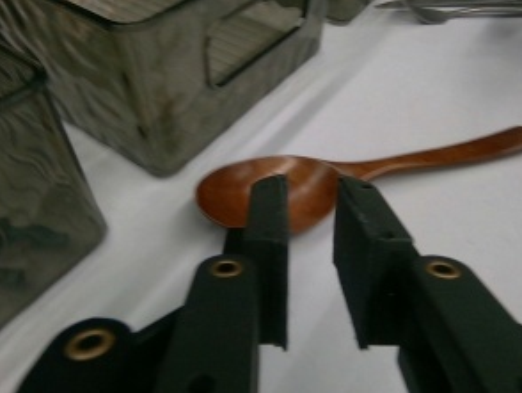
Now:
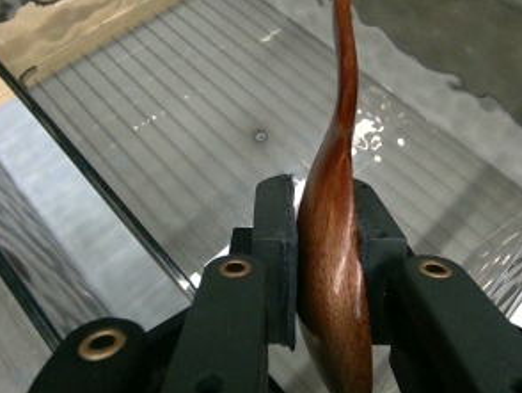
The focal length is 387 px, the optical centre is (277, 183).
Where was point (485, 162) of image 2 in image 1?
[279, 31]
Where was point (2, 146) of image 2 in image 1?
out of view
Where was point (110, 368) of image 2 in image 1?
on the gripper
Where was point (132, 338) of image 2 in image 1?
on the gripper
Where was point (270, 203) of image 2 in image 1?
on the gripper
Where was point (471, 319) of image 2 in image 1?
on the gripper
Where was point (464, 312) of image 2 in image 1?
on the gripper
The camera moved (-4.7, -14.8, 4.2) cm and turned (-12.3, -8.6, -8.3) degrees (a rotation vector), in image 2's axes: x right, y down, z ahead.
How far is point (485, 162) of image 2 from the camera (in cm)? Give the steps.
In image 1: (279, 31)
Lens distortion: small
Corrected for the turn = (279, 31) rotated by (12.3, 8.6, 8.3) degrees = (373, -72)
Shift in y = -72 - 162 = -234 px
Pixels from centre = -72 - 183 = -255 px
Depth = (focal length × move down - pixels from centre × move ahead) / shift = (387 × (-14.8) - (-255) × 4.2) / (-234) = (-5727.6 - (-1071)) / (-234) = -4656.6 / (-234) = 19.9 cm
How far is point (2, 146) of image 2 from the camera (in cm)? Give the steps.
In image 1: out of view, so can't triangulate
Depth ≈ 19.9 cm
